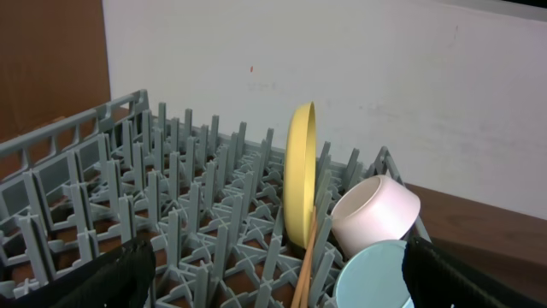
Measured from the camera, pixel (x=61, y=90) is 56.2 centimeters away.
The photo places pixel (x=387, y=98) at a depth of 56.1 centimeters.
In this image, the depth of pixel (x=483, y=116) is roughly 53.7 centimeters.
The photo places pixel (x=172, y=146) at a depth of 50.8 centimeters.
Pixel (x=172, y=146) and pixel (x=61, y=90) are 28.1 centimeters apart.
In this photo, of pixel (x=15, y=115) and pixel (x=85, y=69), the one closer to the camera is pixel (x=15, y=115).
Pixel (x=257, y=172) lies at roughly 48.2 centimeters from the camera.
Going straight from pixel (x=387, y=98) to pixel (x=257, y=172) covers 30.5 centimeters.
